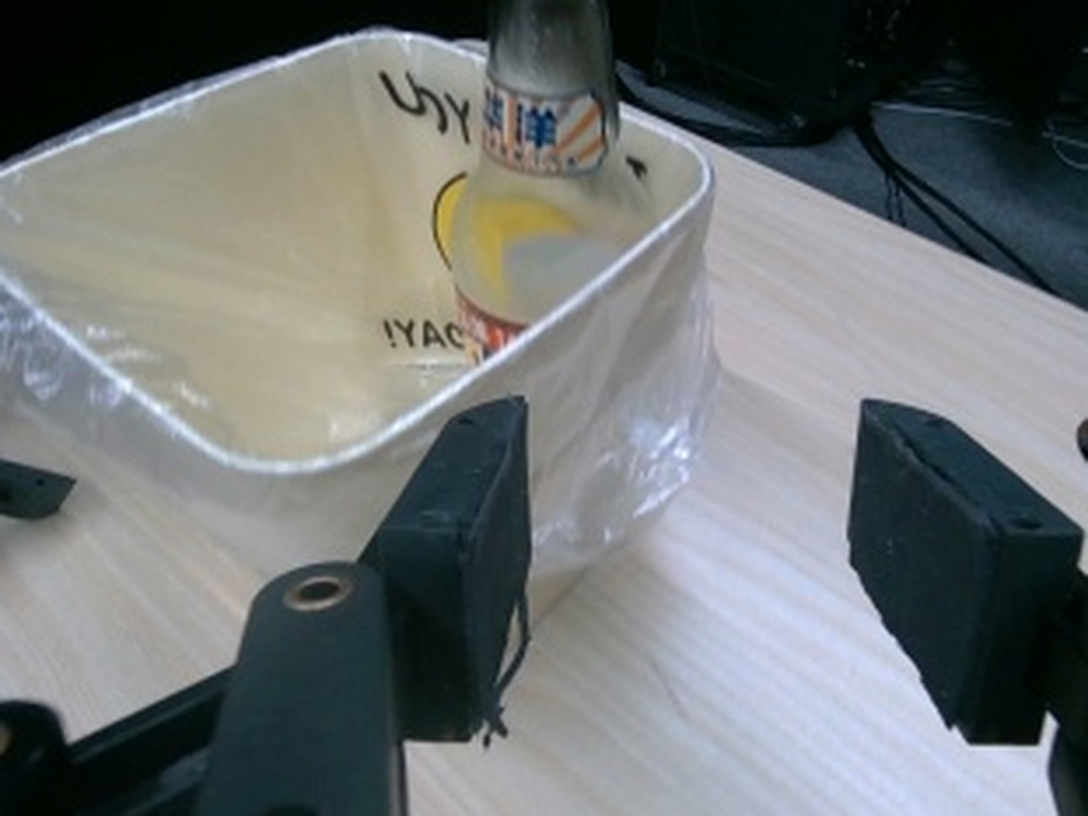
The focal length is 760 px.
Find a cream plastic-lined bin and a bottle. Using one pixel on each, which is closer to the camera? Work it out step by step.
Cream plastic-lined bin: at (180, 278), depth ≈ 25.2 cm
Bottle: at (550, 215), depth ≈ 19.7 cm
Depths: 19.7 < 25.2
Closer to the camera: bottle
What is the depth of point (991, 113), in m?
1.883
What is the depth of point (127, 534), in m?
0.294
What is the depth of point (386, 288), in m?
0.334
